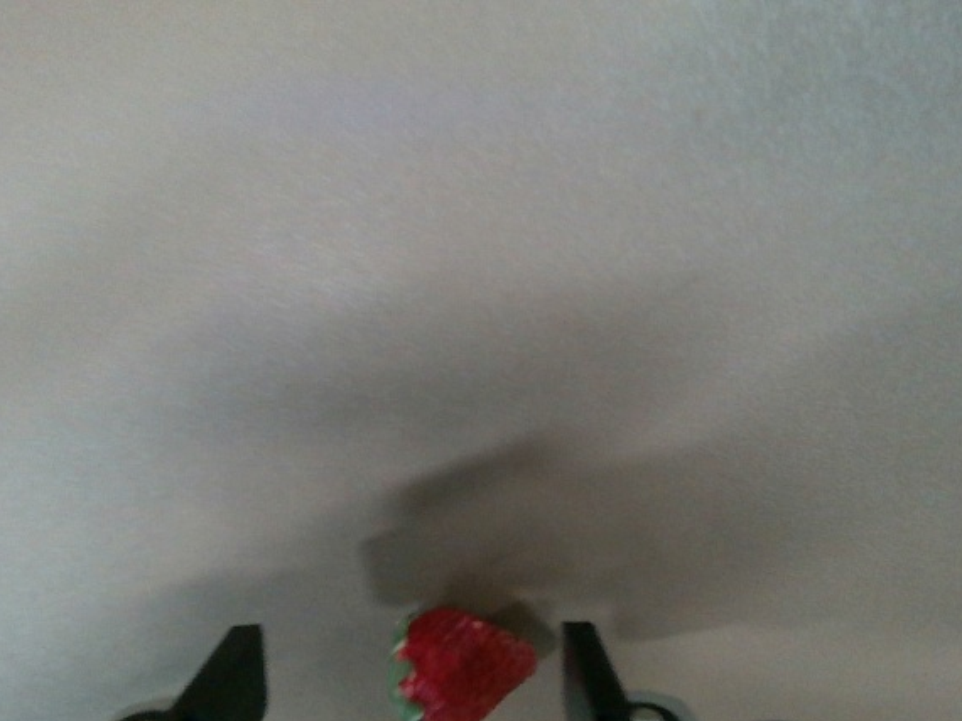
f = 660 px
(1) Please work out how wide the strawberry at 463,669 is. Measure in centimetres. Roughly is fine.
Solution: 3 cm
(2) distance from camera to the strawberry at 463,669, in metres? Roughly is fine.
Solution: 0.16 m
